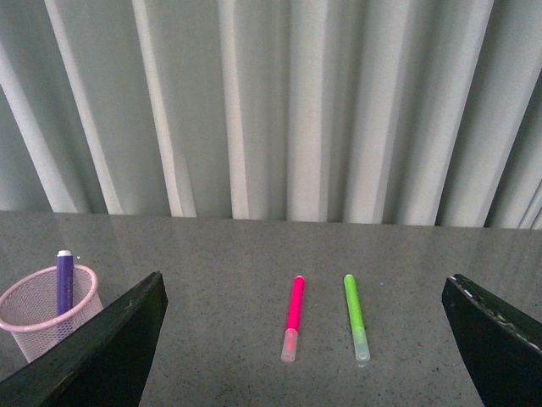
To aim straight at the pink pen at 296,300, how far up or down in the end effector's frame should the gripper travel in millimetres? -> down: 262
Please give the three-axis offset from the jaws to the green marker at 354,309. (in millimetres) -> right: 98, down: 260, forward: 233
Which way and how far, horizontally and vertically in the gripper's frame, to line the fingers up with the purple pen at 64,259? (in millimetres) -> left: 230, down: 157
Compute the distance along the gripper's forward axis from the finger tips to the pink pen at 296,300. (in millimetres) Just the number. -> 251
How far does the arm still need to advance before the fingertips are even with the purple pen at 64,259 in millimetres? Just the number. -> 206
